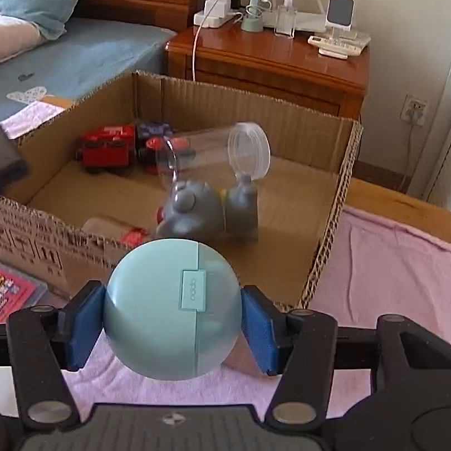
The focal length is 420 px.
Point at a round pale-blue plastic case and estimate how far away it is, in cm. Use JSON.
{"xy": [171, 310], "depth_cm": 11.8}
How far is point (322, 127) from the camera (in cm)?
38.3
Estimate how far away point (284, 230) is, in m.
0.327
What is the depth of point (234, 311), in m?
0.123
